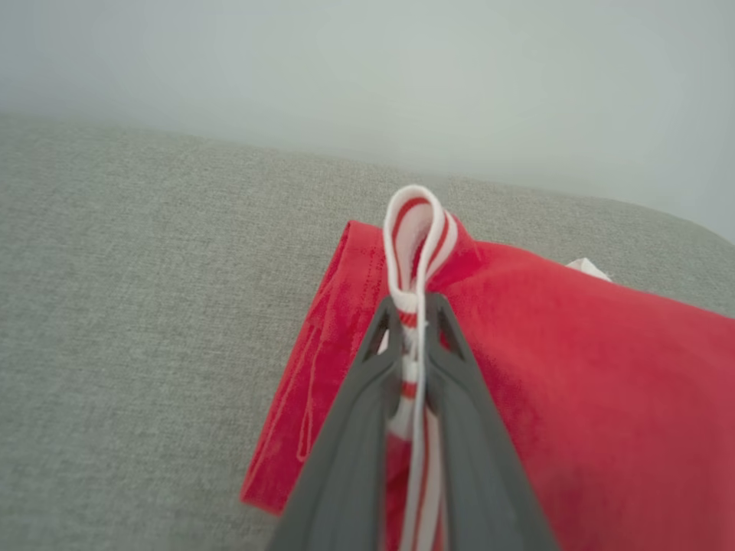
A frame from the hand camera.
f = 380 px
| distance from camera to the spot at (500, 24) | 10 inches |
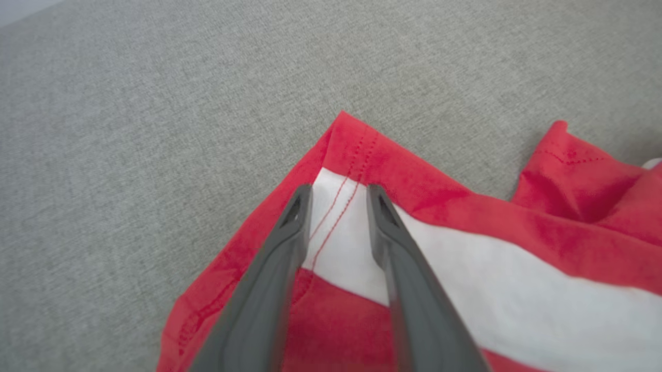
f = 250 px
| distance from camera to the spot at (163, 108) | 4 inches |
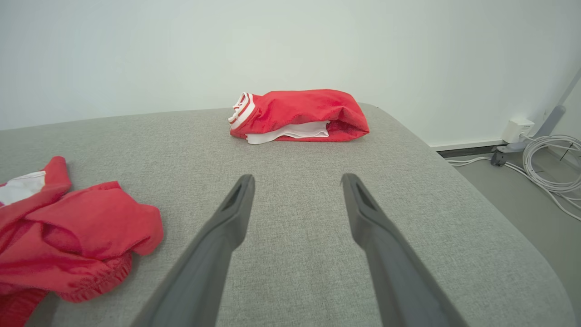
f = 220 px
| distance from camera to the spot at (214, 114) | 16 inches |
